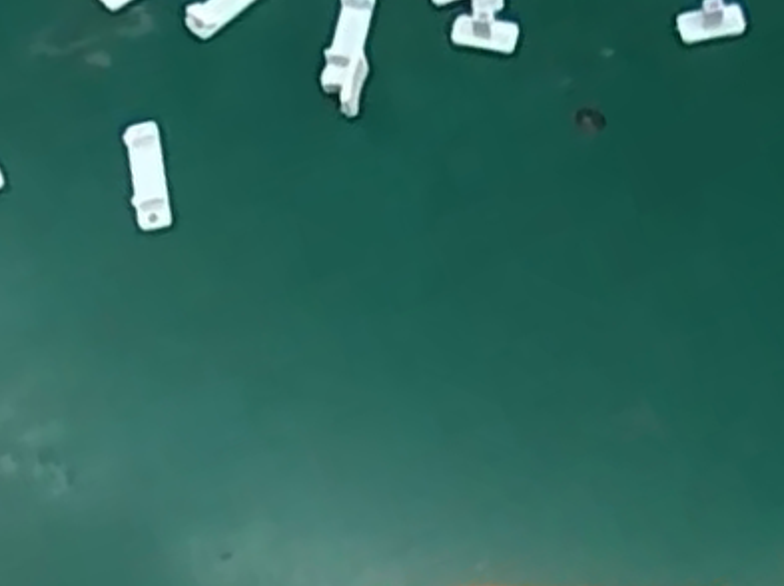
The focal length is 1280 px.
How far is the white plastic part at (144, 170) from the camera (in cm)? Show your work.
Edges: (139, 122), (154, 233)
Actual span: about 3.3 cm
Span in pixels = sqrt((154 - 139)^2 + (233 - 122)^2) = 112 px
Distance from the camera = focal length * actual span / span in pixels = 1280 * 3.3 / 112 = 37.7 cm
